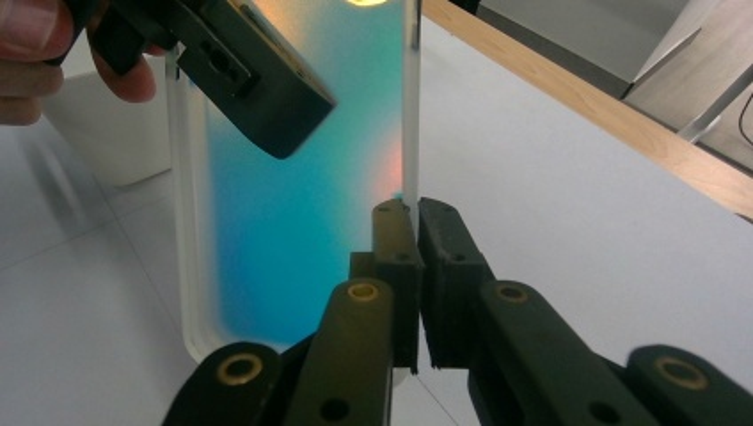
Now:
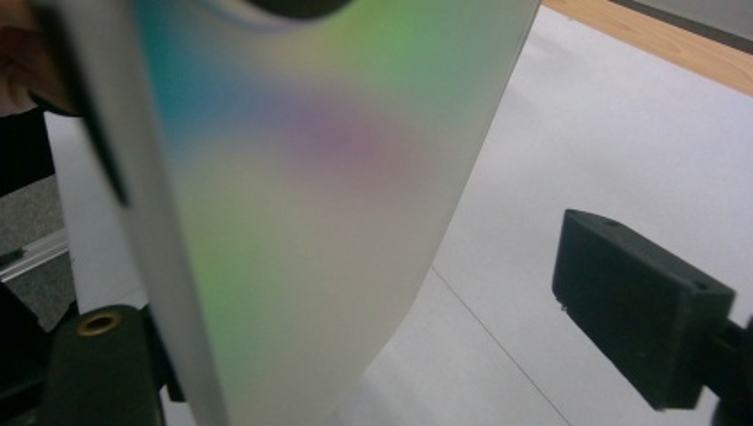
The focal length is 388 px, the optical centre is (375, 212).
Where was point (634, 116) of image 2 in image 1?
[495, 123]
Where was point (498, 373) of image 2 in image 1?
hidden
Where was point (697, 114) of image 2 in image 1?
[540, 125]
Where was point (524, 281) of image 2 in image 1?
hidden
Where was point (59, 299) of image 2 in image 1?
out of view
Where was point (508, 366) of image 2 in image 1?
hidden
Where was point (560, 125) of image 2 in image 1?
[435, 126]
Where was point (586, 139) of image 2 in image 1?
[455, 140]
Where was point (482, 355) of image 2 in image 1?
hidden
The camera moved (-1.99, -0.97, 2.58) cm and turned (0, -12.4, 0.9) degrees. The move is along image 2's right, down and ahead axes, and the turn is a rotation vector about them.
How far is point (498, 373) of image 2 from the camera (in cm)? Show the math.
Match in image 1: hidden, so can't triangulate
Depth ≈ 20.0 cm
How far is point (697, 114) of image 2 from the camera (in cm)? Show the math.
Match in image 1: (540, 125)
Lens distortion: small
With the camera's turn undone = (540, 125) rotated by (0, 12.4, -0.9) degrees = (649, 110)
Parallax in x = 649 - 697 = -48 px
Pixels from centre = 649 - 375 = 274 px
Depth = (focal length · move right - pixels from centre · move ahead) / parallax = (388 · (-1.99) - 274 · 2.58) / (-48) = (-772.12 - 706.92) / (-48) = -1479.04 / (-48) = 30.8 cm
